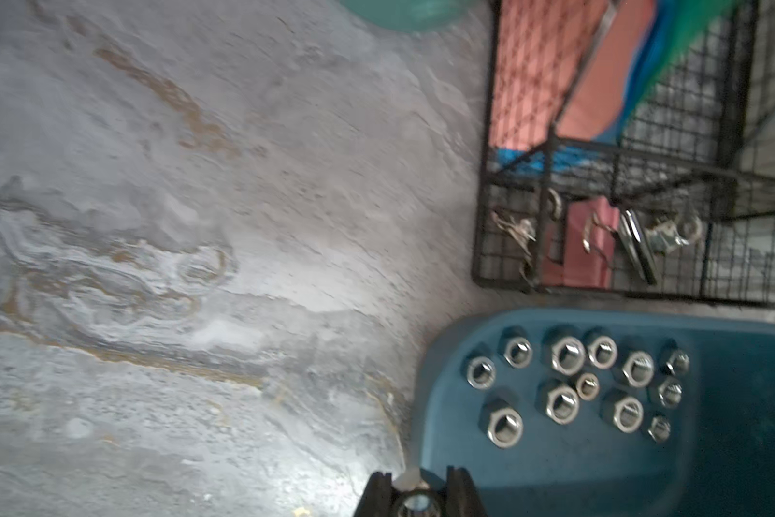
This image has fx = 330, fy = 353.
To widen the gripper's gap from the dark teal storage box at (602, 504), is a move to the left or to the right needed?
Answer:
left
In the camera image, which side of the silver nut at (586, 385) is the gripper on: left or right?
Answer:
left
Down or up in the image: which way moves the gripper toward the dark teal storage box at (602, 504)?
Answer:
down
